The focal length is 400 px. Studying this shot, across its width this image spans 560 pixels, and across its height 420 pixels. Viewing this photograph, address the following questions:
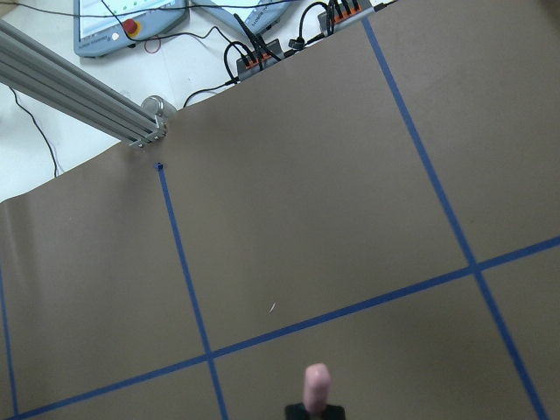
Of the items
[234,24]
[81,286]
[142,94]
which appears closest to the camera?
[81,286]

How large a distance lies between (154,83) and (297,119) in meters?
0.40

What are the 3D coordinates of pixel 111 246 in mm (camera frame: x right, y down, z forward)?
(-293, 65, 699)

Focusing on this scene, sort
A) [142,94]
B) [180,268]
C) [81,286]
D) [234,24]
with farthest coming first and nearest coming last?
[142,94] → [234,24] → [81,286] → [180,268]

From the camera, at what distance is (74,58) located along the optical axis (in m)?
0.96

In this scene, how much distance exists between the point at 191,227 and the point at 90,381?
305 millimetres

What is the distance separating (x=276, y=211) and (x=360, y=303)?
0.18m

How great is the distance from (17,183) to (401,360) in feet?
3.00

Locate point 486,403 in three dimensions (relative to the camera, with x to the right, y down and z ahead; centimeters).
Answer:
(24.2, 23.0, 47.5)

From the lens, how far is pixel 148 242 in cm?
67.5

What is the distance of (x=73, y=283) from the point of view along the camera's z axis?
71.3 cm

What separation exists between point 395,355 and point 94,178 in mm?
589

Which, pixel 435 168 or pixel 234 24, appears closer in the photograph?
pixel 435 168

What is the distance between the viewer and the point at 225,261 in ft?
2.04

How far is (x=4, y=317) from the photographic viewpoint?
2.479 feet

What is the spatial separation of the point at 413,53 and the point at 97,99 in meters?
0.45

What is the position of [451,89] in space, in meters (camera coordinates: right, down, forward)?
(0.233, -0.163, 0.552)

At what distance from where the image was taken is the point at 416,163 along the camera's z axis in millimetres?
551

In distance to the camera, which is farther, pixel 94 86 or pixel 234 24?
pixel 234 24

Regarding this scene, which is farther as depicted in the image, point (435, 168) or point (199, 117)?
point (199, 117)

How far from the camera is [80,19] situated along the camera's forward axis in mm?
942

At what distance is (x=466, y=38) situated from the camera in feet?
1.83

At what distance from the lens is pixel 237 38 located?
2.609 ft
